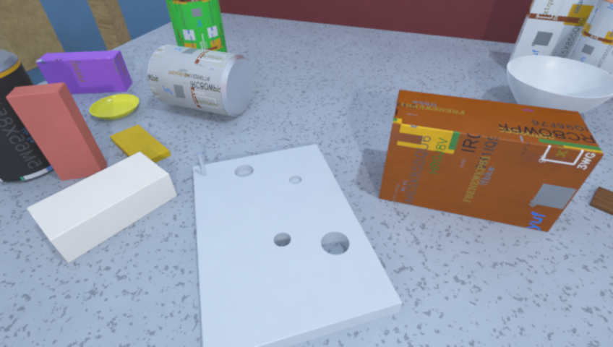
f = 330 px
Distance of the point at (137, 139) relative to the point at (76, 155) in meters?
about 0.07 m
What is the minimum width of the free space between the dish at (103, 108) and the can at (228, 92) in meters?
about 0.03 m
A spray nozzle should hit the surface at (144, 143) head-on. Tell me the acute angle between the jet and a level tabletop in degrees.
about 90 deg
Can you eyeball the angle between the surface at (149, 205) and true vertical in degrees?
about 0 deg
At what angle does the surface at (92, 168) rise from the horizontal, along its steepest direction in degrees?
about 90 deg
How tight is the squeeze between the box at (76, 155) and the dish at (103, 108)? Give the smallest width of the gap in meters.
about 0.09 m
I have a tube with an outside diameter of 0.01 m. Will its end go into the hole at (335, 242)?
yes
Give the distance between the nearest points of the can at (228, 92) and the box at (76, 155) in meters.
about 0.10 m
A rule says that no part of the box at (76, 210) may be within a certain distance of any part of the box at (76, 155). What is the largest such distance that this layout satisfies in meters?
about 0.03 m
